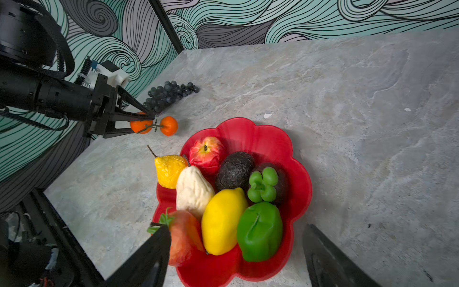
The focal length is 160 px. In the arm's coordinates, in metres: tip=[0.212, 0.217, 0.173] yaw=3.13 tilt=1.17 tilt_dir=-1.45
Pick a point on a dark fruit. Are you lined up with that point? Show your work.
Dark fruit: pixel (263, 184)
Where the gripper would land, going straight down: (264, 256)
Gap right in the image ≈ 0.009 m
Gap up in the image ≈ 0.074 m
Image right, in the arm's axes = (cos(yaw), sin(yaw)) = (cos(3.13), sin(3.13)) = (-1.000, 0.012)
Image up, in the arm's axes = (-sin(yaw), cos(yaw)) = (-0.012, -1.000)
Move = gap right * image right + gap up * image up = 0.009 * (-1.000, 0.012) + 0.074 * (-0.012, -1.000) = (-0.010, -0.074) m
Target = tip + move = (0.212, 0.217) + (-0.010, -0.074) = (0.202, 0.143) m
Distance to move = sqrt((-0.010)^2 + (-0.074)^2) = 0.075 m
Lined up (within 0.02 m)? 0.075 >= 0.02, so no
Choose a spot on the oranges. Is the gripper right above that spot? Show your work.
Oranges: pixel (168, 125)
Where the gripper would land, going straight down: (264, 256)
Gap right in the image ≈ -0.193 m
Gap up in the image ≈ 0.242 m
Image right, in the arm's axes = (cos(yaw), sin(yaw)) = (cos(3.13), sin(3.13)) = (-1.000, 0.012)
Image up, in the arm's axes = (-sin(yaw), cos(yaw)) = (-0.012, -1.000)
Move = gap right * image right + gap up * image up = -0.193 * (-1.000, 0.012) + 0.242 * (-0.012, -1.000) = (0.190, -0.244) m
Target = tip + move = (0.212, 0.217) + (0.190, -0.244) = (0.402, -0.027) m
Distance to move = sqrt(0.190^2 + (-0.244)^2) = 0.309 m
Lined up (within 0.02 m)? 0.309 >= 0.02, so no
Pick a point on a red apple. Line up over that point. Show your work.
Red apple: pixel (206, 151)
Where the gripper would land, going straight down: (264, 256)
Gap right in the image ≈ -0.081 m
Gap up in the image ≈ 0.142 m
Image right, in the arm's axes = (cos(yaw), sin(yaw)) = (cos(3.13), sin(3.13)) = (-1.000, 0.012)
Image up, in the arm's axes = (-sin(yaw), cos(yaw)) = (-0.012, -1.000)
Move = gap right * image right + gap up * image up = -0.081 * (-1.000, 0.012) + 0.142 * (-0.012, -1.000) = (0.079, -0.143) m
Target = tip + move = (0.212, 0.217) + (0.079, -0.143) = (0.291, 0.074) m
Distance to move = sqrt(0.079^2 + (-0.143)^2) = 0.163 m
Lined up already (within 0.02 m)? 0.163 >= 0.02, so no
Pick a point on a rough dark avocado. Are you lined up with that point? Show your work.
Rough dark avocado: pixel (234, 170)
Where the gripper would land, going straight down: (264, 256)
Gap right in the image ≈ -0.034 m
Gap up in the image ≈ 0.107 m
Image right, in the arm's axes = (cos(yaw), sin(yaw)) = (cos(3.13), sin(3.13)) = (-1.000, 0.012)
Image up, in the arm's axes = (-sin(yaw), cos(yaw)) = (-0.012, -1.000)
Move = gap right * image right + gap up * image up = -0.034 * (-1.000, 0.012) + 0.107 * (-0.012, -1.000) = (0.033, -0.107) m
Target = tip + move = (0.212, 0.217) + (0.033, -0.107) = (0.245, 0.110) m
Distance to move = sqrt(0.033^2 + (-0.107)^2) = 0.112 m
Lined up (within 0.02 m)? 0.112 >= 0.02, so no
